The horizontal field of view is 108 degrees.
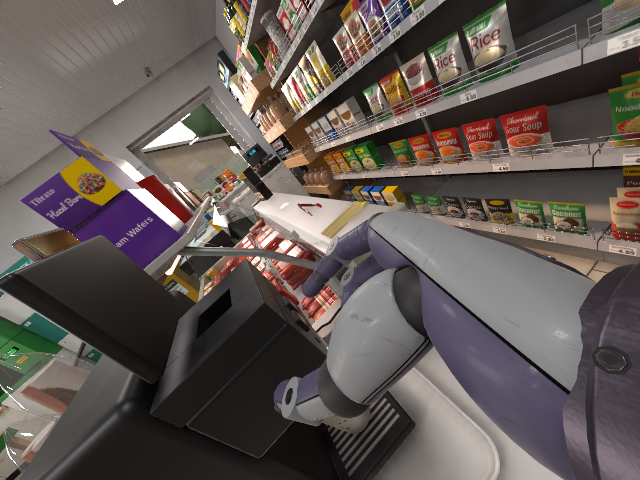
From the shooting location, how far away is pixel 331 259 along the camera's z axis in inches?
7.05

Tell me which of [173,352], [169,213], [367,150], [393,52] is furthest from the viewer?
[367,150]

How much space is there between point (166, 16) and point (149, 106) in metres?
1.255

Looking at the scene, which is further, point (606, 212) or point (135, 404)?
point (606, 212)

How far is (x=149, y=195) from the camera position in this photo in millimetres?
549

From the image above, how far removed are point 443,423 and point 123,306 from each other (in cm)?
39.9

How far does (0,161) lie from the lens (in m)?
2.543

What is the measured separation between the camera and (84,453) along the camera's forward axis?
16.5cm

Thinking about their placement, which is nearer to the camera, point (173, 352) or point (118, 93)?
point (173, 352)

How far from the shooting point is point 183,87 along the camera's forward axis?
3415mm

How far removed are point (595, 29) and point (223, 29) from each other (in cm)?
393.7

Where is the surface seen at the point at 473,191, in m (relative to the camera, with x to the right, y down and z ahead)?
(1.035, -0.327, 1.575)

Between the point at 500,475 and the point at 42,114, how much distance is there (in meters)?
4.034

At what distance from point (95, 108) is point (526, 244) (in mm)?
4556

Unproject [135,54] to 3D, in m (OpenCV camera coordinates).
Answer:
(-2.061, -2.072, 2.610)

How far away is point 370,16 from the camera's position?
40.15 inches

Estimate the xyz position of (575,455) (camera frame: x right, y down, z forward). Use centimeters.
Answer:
(4.3, 3.6, 3.9)

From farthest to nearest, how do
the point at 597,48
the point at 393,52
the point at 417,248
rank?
the point at 393,52, the point at 597,48, the point at 417,248

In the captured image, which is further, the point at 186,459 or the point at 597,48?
the point at 597,48

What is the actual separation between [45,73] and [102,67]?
54.1 centimetres

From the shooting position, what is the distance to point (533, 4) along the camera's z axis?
0.927 meters

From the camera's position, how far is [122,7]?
79.49 inches

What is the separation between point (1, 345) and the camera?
9.006 ft
